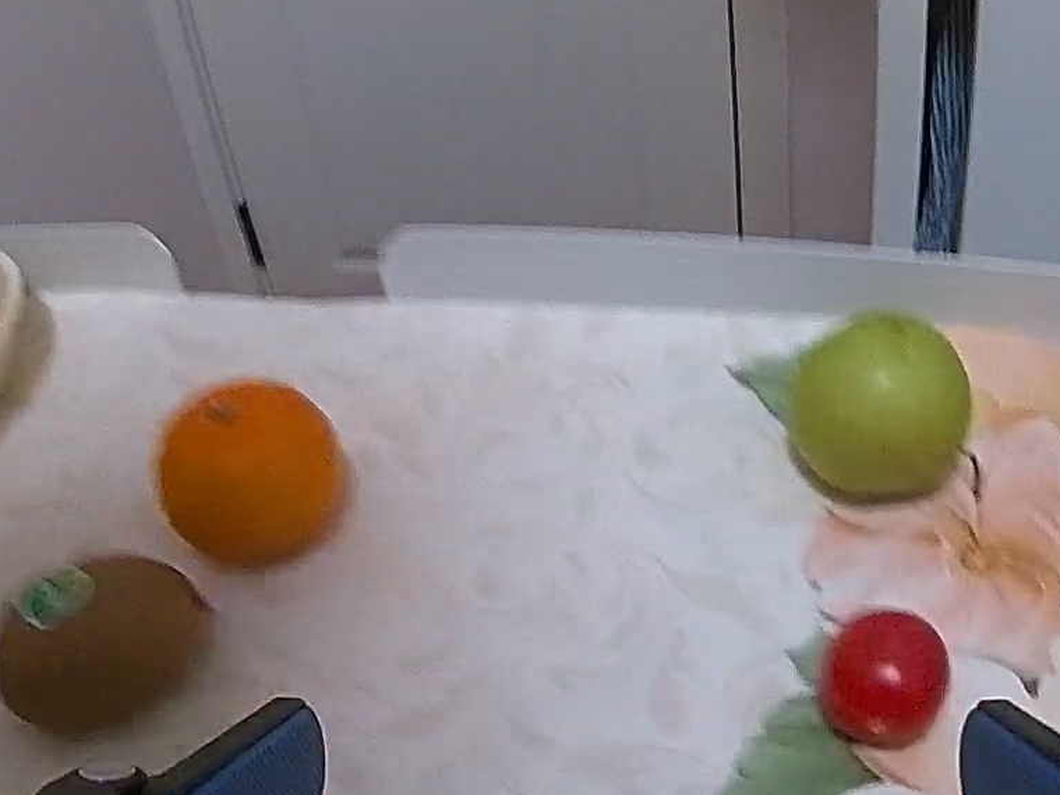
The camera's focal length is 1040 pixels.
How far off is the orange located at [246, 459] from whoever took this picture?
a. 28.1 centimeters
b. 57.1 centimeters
a
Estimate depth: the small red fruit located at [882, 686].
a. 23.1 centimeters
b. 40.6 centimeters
a
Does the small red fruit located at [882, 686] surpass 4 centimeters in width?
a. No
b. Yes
a
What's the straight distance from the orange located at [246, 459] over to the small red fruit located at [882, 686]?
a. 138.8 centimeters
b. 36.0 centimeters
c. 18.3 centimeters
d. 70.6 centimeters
c
